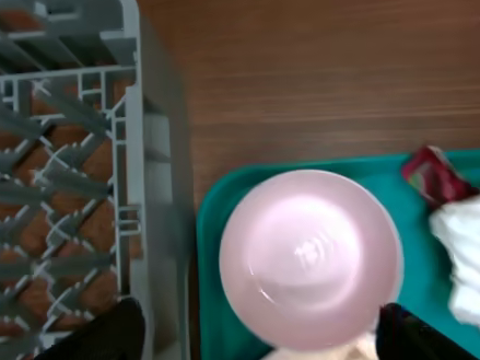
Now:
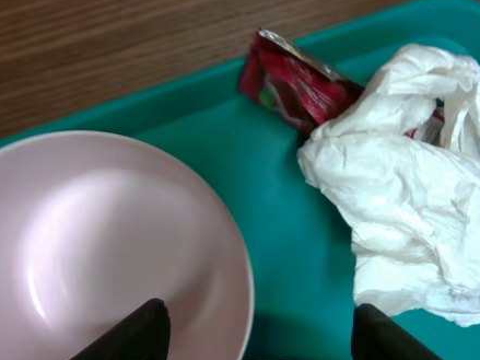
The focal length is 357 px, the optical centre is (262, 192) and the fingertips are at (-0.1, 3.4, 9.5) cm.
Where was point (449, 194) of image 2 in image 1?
out of view
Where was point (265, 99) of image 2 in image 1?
[412, 180]
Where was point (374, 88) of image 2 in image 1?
out of view
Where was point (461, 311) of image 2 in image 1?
out of view
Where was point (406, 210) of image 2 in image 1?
out of view
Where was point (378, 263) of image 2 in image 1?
[470, 291]
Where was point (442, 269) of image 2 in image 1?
out of view
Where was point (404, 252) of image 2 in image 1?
out of view
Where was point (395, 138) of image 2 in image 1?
out of view
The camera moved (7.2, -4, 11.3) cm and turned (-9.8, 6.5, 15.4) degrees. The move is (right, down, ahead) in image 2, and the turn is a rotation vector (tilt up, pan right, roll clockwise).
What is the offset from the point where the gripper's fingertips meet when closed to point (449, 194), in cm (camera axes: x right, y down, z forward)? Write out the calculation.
Match in image 1: out of view, so can't triangulate
Depth by eye: about 14.6 cm
Right of the camera = (x - centre x) * depth / focal length = (449 - 262) * 14.6 / 357 = 7.6 cm
Down from the camera = (y - centre y) * depth / focal length = (194 - 192) * 14.6 / 357 = 0.1 cm
Offset = (right, down, depth) - fingertips = (7.6, 0.1, 14.6) - (-0.1, 3.4, 9.5) = (7.7, -3.3, 5.1) cm
Would the fingertips close on that exact spot? no
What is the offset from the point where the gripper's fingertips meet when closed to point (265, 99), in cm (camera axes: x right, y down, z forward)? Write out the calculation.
Match in image 1: (412, 180)
Lens distortion: small
Corrected for the turn = (412, 180) rotated by (9.8, -6.5, -15.4) degrees = (354, 86)
Shift in x = 354 - 265 = 89 px
Pixels from centre = 354 - 262 = 92 px
Depth = (focal length * move right - pixels from centre * move ahead) / shift = (357 * 7.2 - 92 * 11.3) / 89 = (2570.4 - 1039.6) / 89 = 1530.8 / 89 = 17.2 cm
Right of the camera = (x - centre x) * depth / focal length = (265 - 262) * 17.2 / 357 = 0.1 cm
Down from the camera = (y - centre y) * depth / focal length = (99 - 192) * 17.2 / 357 = -4.5 cm
Offset = (right, down, depth) - fingertips = (0.1, -4.5, 17.2) - (-0.1, 3.4, 9.5) = (0.2, -7.9, 7.7) cm
Would the fingertips close on that exact spot? no
